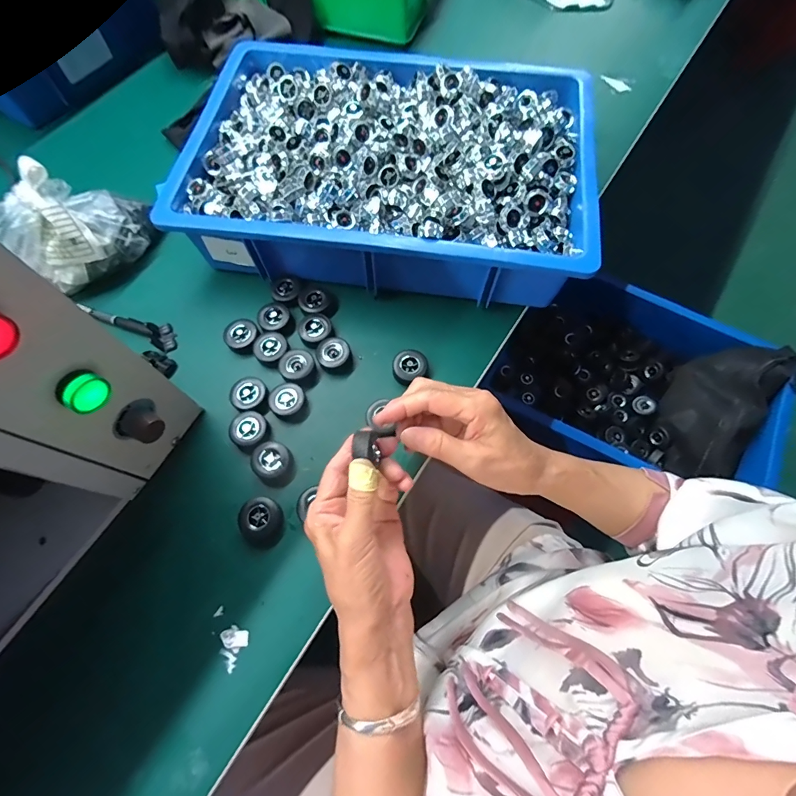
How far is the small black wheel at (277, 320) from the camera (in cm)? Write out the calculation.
Edges: (257, 320), (294, 320)
Physical size ≈ 4.3 cm
Size in the image = 294 - 257 = 37 px
Focal length ≈ 400 px
Distance = focal length * physical size / size in the image = 400 * 4.3 / 37 = 46.5 cm
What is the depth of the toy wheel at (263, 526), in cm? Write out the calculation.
Edges: (261, 496), (261, 548)
Physical size ≈ 4.9 cm
Size in the image = 548 - 496 = 52 px
Distance = focal length * physical size / size in the image = 400 * 4.9 / 52 = 37.7 cm
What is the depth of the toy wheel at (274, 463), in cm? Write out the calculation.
Edges: (272, 441), (272, 486)
Physical size ≈ 4.4 cm
Size in the image = 486 - 441 = 45 px
Distance = focal length * physical size / size in the image = 400 * 4.4 / 45 = 39.1 cm
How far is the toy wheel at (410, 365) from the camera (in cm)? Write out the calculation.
Edges: (392, 367), (428, 367)
Physical size ≈ 4.0 cm
Size in the image = 428 - 392 = 36 px
Distance = focal length * physical size / size in the image = 400 * 4.0 / 36 = 44.4 cm
